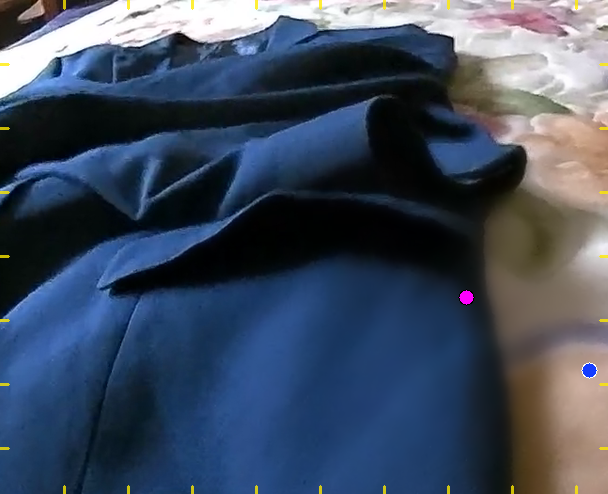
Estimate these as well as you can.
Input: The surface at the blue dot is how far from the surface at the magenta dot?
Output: Approximately 4.2 centimeters
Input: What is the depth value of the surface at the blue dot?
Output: Approximately 15.0 centimeters
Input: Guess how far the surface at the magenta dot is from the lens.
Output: Approximately 16.0 centimeters
